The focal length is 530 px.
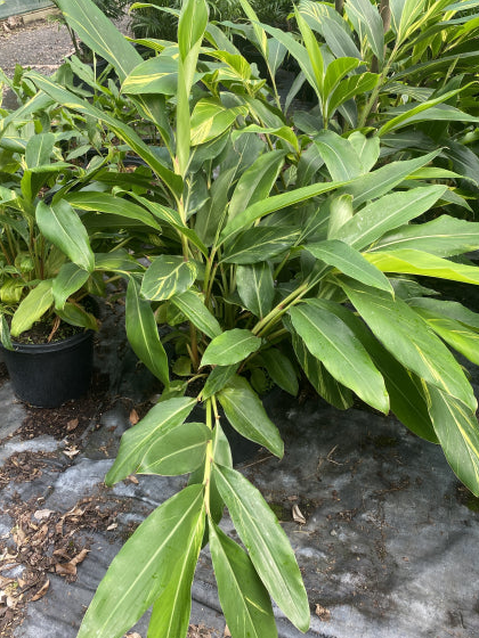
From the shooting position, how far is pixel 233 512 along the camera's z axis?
0.75 meters

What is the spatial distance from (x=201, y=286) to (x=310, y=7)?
30.9 inches

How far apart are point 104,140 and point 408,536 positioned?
5.41 ft

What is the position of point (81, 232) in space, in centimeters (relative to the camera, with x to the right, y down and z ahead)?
(-28, -15, 93)

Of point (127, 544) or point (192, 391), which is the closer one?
point (127, 544)

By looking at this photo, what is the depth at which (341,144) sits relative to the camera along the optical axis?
0.96m

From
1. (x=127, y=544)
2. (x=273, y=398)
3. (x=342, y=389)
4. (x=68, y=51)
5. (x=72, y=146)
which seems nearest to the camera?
(x=127, y=544)

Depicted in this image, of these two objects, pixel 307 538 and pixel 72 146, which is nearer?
pixel 307 538

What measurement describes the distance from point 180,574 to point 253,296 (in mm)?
486

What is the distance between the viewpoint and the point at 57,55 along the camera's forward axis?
13.3 ft

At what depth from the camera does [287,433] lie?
4.50 ft

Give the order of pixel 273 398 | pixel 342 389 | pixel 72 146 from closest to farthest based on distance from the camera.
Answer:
pixel 342 389 → pixel 273 398 → pixel 72 146

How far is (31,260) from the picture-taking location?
4.15 feet

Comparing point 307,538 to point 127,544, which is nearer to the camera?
point 127,544

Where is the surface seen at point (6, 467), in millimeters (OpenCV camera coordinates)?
(-562, 359, 1279)

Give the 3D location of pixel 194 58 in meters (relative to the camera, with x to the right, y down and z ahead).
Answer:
(-0.07, -0.42, 0.84)

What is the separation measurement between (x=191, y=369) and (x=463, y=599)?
710 millimetres

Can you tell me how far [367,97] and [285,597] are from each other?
1.18m

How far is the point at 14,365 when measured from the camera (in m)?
1.35

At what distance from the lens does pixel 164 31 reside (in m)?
3.28

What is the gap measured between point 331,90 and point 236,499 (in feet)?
2.66

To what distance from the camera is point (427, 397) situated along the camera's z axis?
0.86 metres

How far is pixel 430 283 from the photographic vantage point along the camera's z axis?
1.73 m
